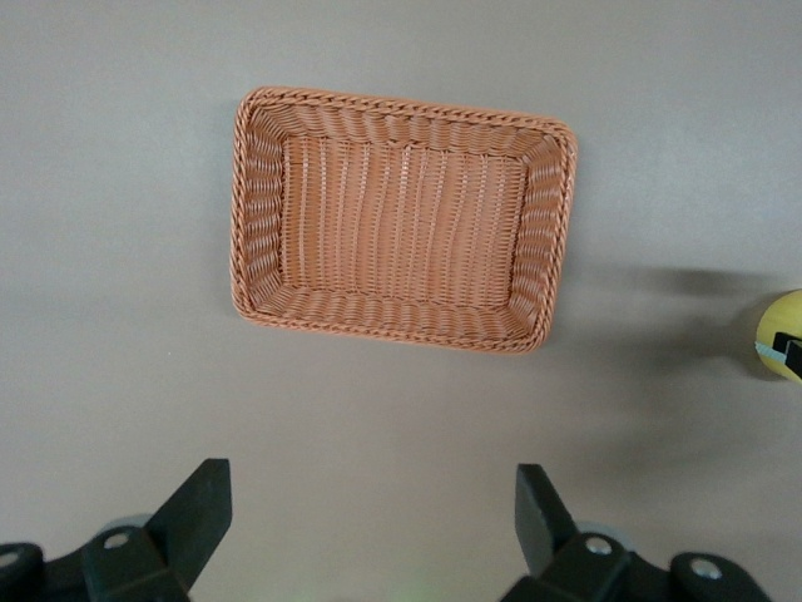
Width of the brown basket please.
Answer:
24.5 centimeters
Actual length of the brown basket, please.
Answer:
34.3 centimeters
